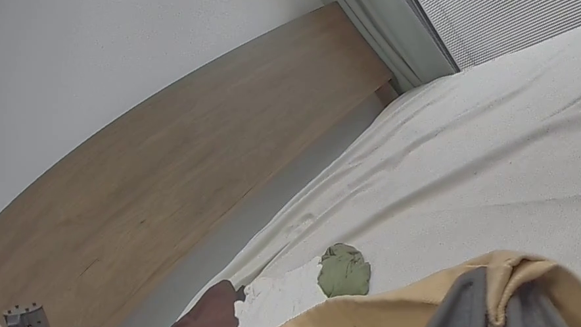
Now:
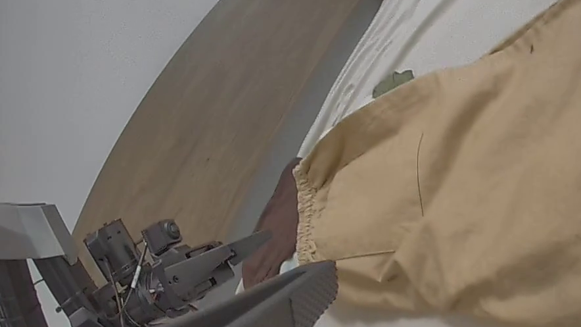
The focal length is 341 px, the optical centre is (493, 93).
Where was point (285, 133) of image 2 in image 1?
[228, 227]
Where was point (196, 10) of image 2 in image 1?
[189, 59]
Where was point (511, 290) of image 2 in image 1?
out of view
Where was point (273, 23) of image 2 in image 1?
[259, 104]
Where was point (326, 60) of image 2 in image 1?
[299, 160]
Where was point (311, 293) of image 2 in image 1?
on the gripper
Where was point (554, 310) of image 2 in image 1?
out of view
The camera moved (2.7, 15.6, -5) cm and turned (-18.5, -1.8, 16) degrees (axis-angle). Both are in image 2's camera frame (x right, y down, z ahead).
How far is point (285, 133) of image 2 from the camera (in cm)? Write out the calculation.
Same point in image 1: (228, 227)
Lens distortion: too large to triangulate
Depth ≈ 93.7 cm
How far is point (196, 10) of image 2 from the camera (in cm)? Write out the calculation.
Same point in image 1: (189, 59)
Lens distortion: too large to triangulate
Depth ≈ 87.0 cm
